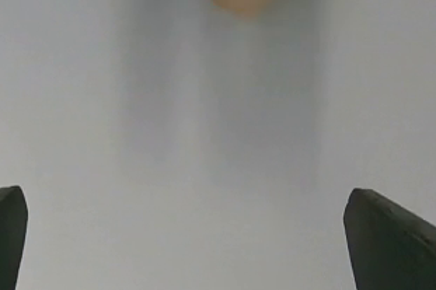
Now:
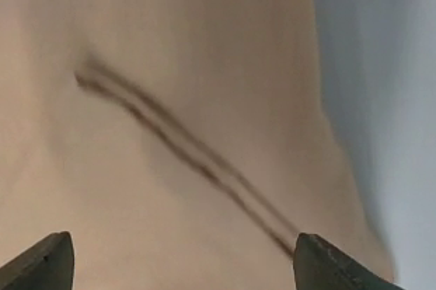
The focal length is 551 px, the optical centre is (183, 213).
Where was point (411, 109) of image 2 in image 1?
out of view
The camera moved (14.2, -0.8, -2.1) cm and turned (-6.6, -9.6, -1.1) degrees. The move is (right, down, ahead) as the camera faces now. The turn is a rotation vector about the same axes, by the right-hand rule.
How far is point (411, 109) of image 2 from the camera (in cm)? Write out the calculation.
In image 1: out of view, so can't triangulate
Depth ~ 18.9 cm
